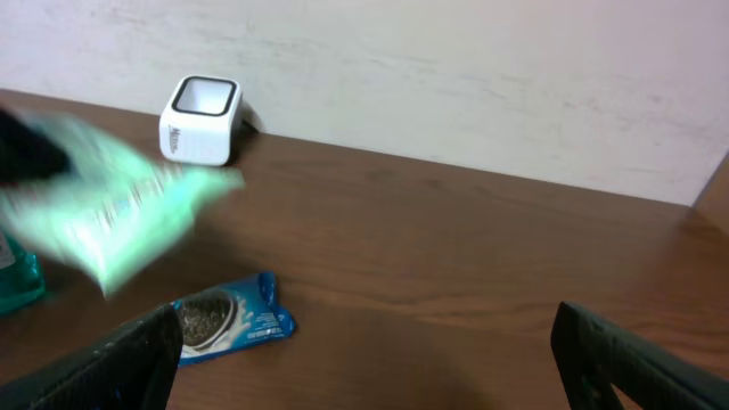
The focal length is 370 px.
Input: If something moved straight from the lens to each object at the same pace, which trip, to the green packet @ (105, 215) or the blue packet @ (234, 318), would be slower?
Output: the blue packet
Input: Exchanging the green packet @ (105, 215) with the blue packet @ (234, 318), does the green packet @ (105, 215) travel toward the image's right or left side?
Output: right
Input: Suppose this picture is shown in a mirrored, selfie-style preview. Does the blue packet @ (234, 318) appear on the right or left side of the green packet @ (105, 215)?
Output: left
Input: For a loop over y counting down from height-1 in top-left-origin pixel coordinates, which is reached first, the blue packet @ (234, 318) or the green packet @ (105, 215)?
Output: the blue packet
